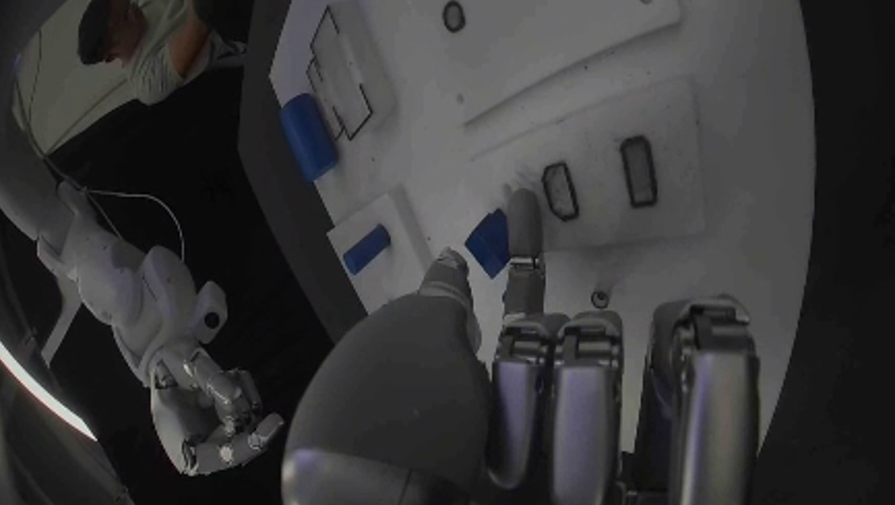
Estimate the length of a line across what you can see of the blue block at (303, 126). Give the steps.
Real size ≈ 6.1 cm
Endpoints: (293, 100), (322, 173)
Apparent size = sqrt((322 - 293)^2 + (173 - 100)^2) = 79 px
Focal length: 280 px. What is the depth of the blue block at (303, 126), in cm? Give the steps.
Distance from the camera = focal length * real size / apparent size = 280 * 6.1 / 79 = 21.6 cm
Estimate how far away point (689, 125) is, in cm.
8.0
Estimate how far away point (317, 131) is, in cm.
21.1
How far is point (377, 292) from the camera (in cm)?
29.1
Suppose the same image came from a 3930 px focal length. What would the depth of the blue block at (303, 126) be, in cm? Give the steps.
Distance from the camera = focal length * real size / apparent size = 3930 * 6.1 / 79 = 303.5 cm
